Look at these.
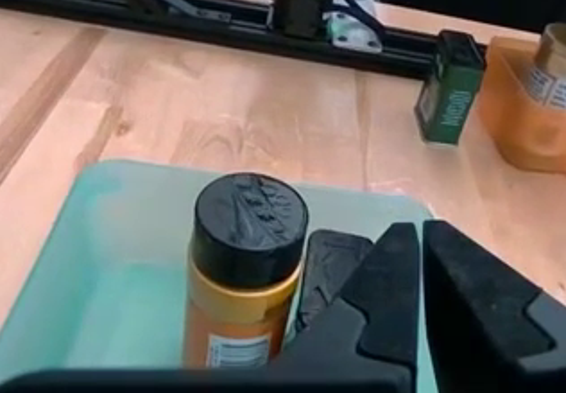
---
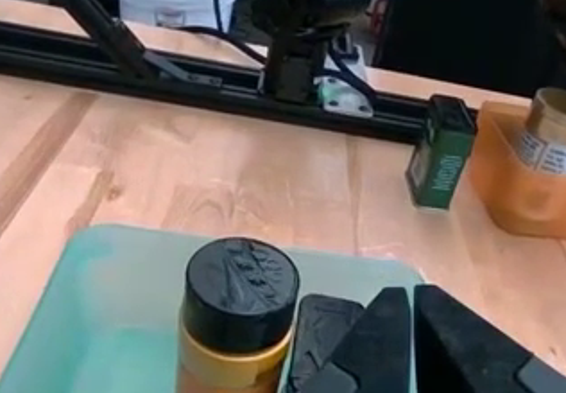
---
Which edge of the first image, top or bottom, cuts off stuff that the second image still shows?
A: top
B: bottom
A
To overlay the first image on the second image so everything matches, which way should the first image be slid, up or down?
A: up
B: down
B
